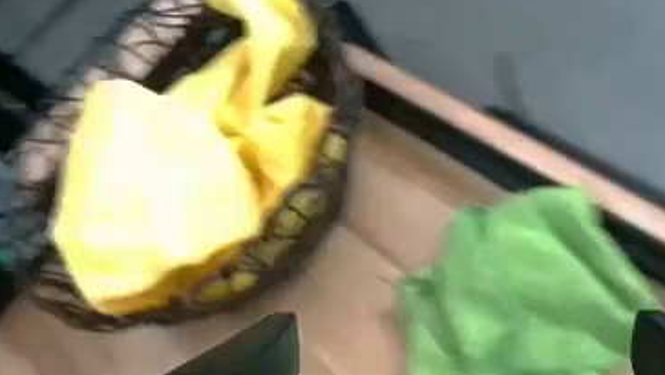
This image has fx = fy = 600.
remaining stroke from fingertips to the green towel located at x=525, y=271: 25.2 cm
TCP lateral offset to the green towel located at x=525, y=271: 5.7 cm right
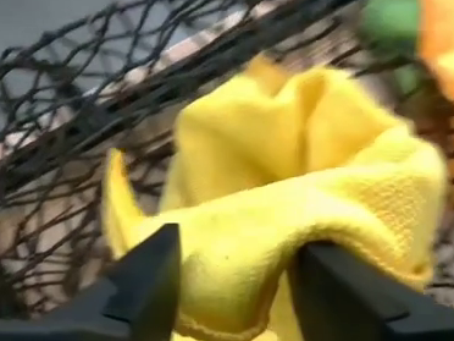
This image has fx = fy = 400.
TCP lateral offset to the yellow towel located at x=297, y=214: 1.2 cm right
